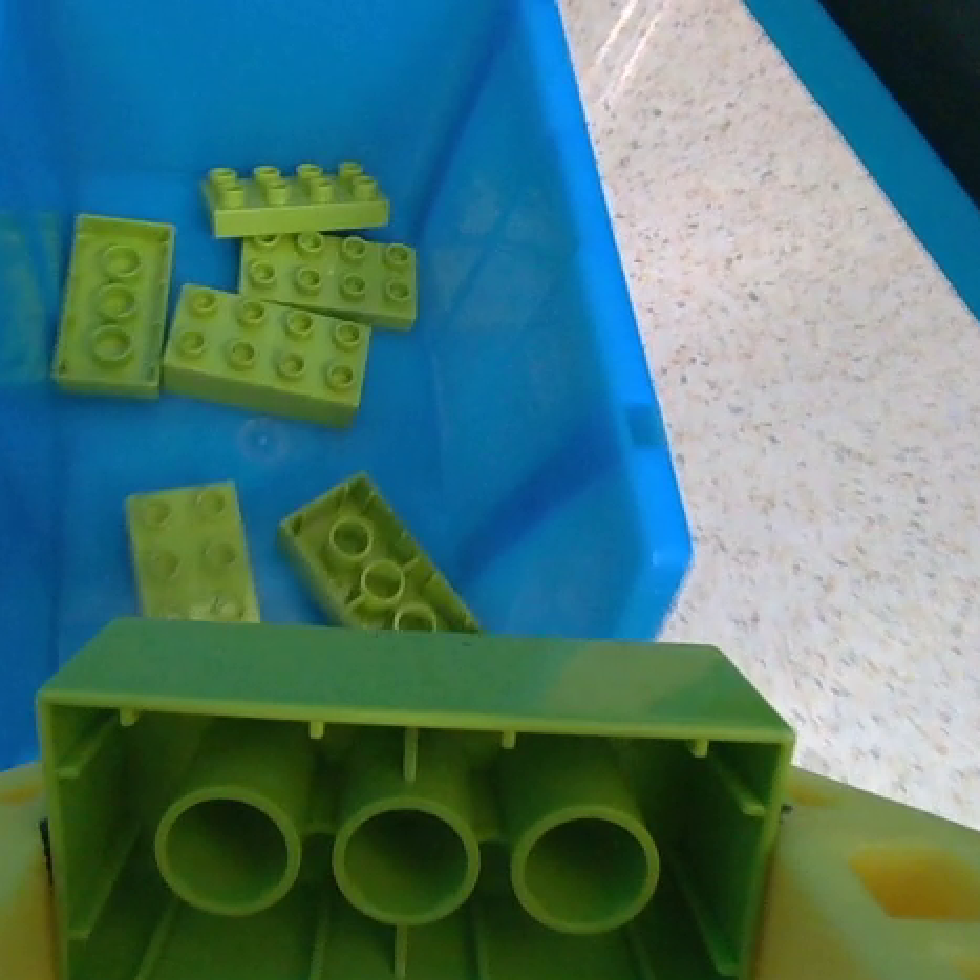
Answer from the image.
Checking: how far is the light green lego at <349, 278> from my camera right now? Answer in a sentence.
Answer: It's roughly 291 millimeters from the lens.
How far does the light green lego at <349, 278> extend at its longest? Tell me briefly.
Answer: About 62 millimeters, I think.
